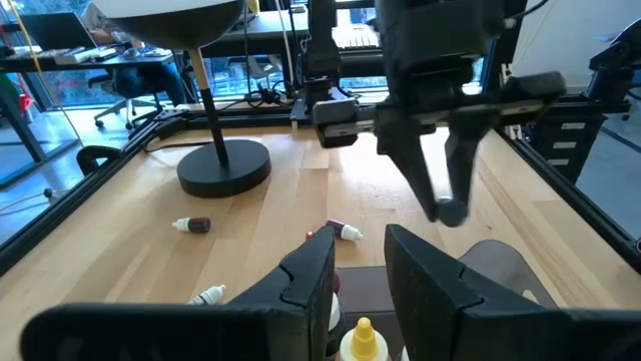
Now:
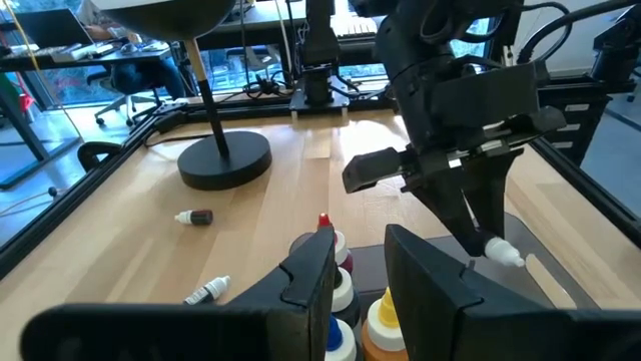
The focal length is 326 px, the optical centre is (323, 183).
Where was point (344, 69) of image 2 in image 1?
[344, 80]
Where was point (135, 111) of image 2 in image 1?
[135, 115]
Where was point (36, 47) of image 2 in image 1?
[39, 49]
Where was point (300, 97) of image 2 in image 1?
[301, 107]
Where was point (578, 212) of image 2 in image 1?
[573, 230]
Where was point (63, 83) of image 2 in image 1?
[64, 85]
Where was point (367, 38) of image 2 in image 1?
[368, 51]
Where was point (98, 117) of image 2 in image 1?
[98, 120]
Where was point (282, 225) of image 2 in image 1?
[280, 235]
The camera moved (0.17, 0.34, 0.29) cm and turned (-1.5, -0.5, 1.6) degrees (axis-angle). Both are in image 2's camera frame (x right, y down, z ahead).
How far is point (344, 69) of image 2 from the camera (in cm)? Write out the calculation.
Match in image 1: (344, 80)
Lens distortion: small
Without the rotation = (344, 80) rotated by (1.5, 0.5, -1.6) degrees = (344, 70)
Parallax in y = 70 − 69 = 1 px, too small to triangulate
Depth by eye ≈ 98.9 cm
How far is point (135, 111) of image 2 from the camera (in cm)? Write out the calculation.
Match in image 1: (135, 115)
Lens distortion: small
Without the rotation = (135, 115) rotated by (1.5, 0.5, -1.6) degrees = (136, 112)
Parallax in x = 136 − 135 = 1 px, too small to triangulate
Depth by eye ≈ 329.3 cm
